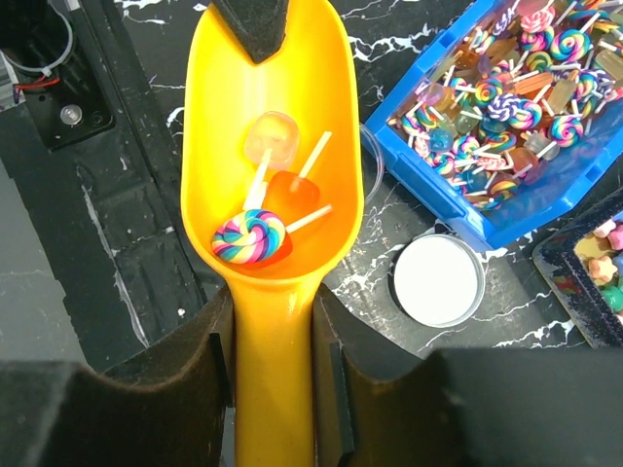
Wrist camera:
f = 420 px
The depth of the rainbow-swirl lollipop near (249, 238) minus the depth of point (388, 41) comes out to -29.8 cm.
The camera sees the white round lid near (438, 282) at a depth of 40.3 cm.
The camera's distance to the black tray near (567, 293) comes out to 40.0 cm.
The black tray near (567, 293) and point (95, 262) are 43.3 cm apart.
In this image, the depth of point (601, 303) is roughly 36.9 cm.
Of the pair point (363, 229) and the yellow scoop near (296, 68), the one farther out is point (363, 229).
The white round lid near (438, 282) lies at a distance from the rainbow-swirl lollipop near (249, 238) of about 30.9 cm.
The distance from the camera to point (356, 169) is 14.0 cm.
